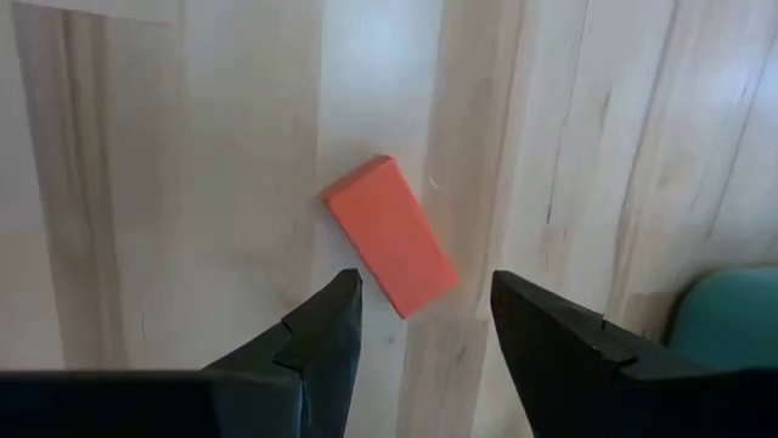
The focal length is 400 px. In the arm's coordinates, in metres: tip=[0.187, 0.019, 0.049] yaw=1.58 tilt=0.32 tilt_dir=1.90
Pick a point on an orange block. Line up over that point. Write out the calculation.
Orange block: pixel (373, 206)
Where the gripper would land: (385, 240)
Error right in the picture ≈ -0.004 m
Error up in the picture ≈ 0.014 m
Picture right, in the arm's axes = (cos(yaw), sin(yaw)) = (cos(1.58), sin(1.58)) = (-0.009, 1.000)
Picture up, in the arm's axes = (-sin(yaw), cos(yaw)) = (-1.000, -0.009)
Move = error right · picture right + error up · picture up = -0.004 · (-0.009, 1.000) + 0.014 · (-1.000, -0.009) = (-0.014, -0.004) m
Target = tip + move = (0.187, 0.019) + (-0.014, -0.004) = (0.173, 0.015) m
Length of the move = √((-0.014)² + (-0.004)²) = 0.015 m
Lined up before the move (within 0.02 m)? 0.015 < 0.02, so yes
